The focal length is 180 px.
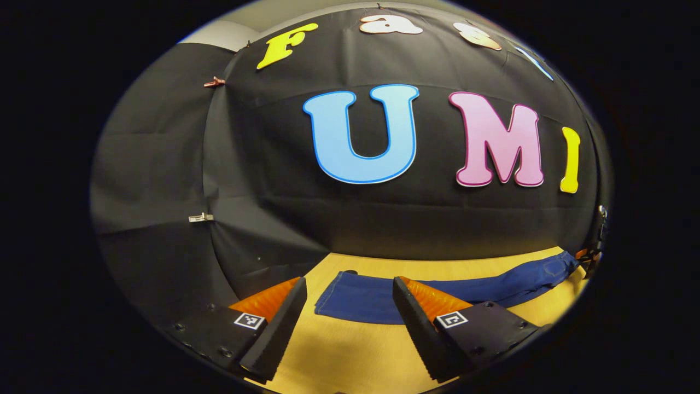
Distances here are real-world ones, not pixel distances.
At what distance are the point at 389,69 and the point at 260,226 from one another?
2.489ft

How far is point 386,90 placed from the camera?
383 millimetres

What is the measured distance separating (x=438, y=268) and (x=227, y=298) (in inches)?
31.36

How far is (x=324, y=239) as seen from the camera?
630 millimetres

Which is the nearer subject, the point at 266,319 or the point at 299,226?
the point at 266,319

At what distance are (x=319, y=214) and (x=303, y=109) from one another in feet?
1.30

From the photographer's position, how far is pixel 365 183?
48.1 cm

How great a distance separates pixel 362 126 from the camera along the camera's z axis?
0.43m

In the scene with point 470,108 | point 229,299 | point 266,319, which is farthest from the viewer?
point 229,299

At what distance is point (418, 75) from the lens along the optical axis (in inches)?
13.98

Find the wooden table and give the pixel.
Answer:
(350, 349)

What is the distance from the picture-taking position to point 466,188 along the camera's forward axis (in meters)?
0.40

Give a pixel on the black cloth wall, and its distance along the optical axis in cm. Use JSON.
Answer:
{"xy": [273, 191], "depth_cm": 59.8}

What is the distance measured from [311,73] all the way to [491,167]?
63.9cm

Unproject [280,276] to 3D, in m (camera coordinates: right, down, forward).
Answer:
(-0.292, 0.371, 0.643)

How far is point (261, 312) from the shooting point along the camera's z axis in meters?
0.08

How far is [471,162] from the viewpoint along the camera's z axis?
36.7cm

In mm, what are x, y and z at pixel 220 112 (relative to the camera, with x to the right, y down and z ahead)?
(-535, -415, 492)

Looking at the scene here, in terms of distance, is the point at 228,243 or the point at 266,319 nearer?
the point at 266,319
